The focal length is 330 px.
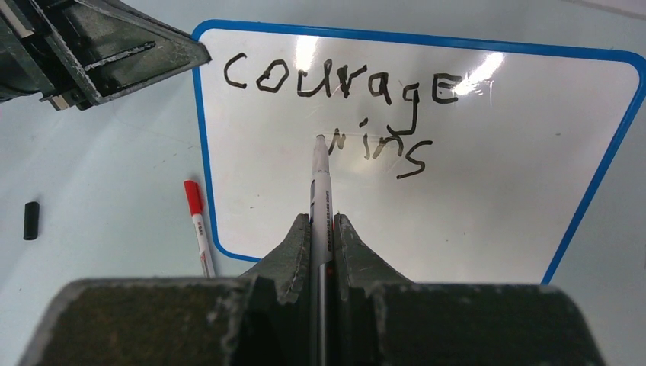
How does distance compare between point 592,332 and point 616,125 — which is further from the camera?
point 592,332

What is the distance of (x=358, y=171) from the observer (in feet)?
0.837

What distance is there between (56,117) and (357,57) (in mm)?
422

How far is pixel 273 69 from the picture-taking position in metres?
0.232

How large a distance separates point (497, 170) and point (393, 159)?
73mm

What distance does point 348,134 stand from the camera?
242mm

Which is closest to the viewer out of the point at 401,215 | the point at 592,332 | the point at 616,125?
the point at 616,125

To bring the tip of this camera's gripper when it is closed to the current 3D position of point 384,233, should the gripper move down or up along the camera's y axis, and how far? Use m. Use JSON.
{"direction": "down", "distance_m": 0.024}

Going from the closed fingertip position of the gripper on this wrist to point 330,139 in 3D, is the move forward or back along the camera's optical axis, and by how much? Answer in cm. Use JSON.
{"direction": "forward", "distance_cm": 9.8}

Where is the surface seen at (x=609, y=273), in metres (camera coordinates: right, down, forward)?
(0.271, 0.084, 0.309)

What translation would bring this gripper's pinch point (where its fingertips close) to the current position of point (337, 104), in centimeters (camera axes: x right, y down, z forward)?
(0.9, -7.5, 8.4)

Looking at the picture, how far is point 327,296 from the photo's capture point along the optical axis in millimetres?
98

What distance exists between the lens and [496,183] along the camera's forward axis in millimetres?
233

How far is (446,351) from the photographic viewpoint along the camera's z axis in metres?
0.030

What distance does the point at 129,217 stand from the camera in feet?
1.193

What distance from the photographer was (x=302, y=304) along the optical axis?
3.02 inches

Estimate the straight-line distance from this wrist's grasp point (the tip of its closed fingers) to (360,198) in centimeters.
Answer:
12.0

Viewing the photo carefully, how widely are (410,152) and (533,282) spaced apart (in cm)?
15.2

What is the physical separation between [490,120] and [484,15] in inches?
12.08

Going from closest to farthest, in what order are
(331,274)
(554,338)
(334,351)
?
(554,338), (334,351), (331,274)

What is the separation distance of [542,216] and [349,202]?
14.3 centimetres

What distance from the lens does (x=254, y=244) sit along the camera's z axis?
312 millimetres

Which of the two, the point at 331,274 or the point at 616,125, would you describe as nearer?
the point at 331,274

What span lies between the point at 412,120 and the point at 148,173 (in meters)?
0.312

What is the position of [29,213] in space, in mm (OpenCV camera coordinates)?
(-334, 31, 365)

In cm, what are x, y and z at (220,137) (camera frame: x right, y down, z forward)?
(-8.6, -3.9, 26.7)

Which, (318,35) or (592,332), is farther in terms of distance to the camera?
(592,332)
